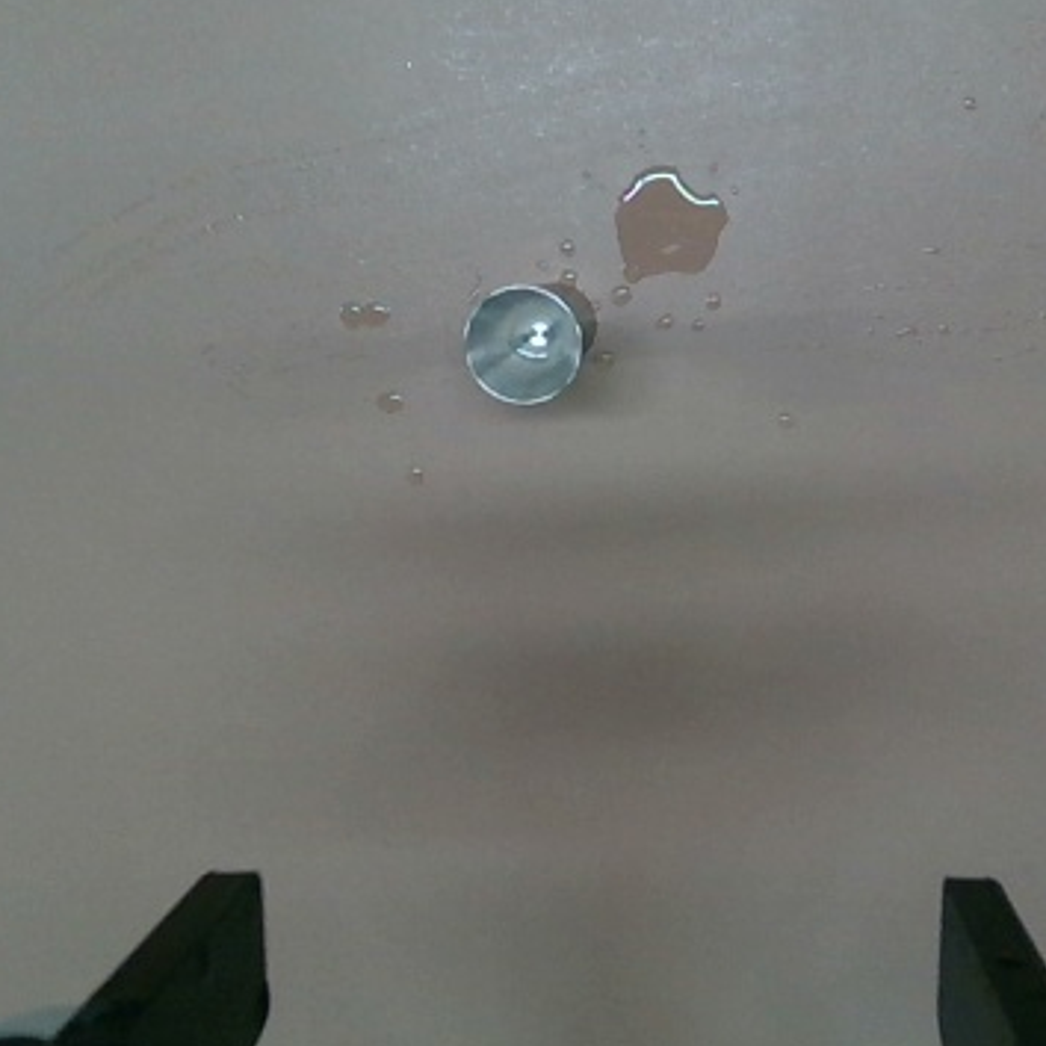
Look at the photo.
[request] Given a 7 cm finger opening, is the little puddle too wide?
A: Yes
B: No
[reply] B
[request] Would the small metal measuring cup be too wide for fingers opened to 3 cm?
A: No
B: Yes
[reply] B
